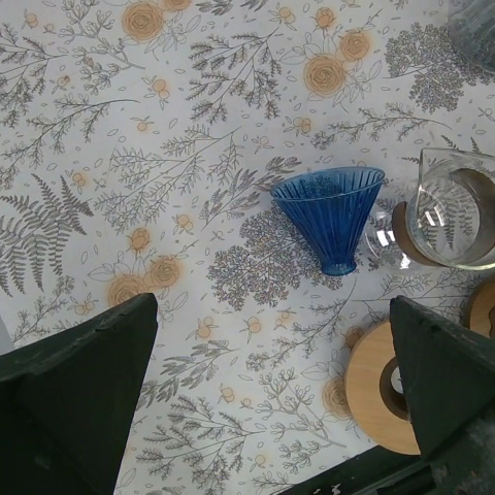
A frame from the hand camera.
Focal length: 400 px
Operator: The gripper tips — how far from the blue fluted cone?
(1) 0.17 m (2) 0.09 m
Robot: 1
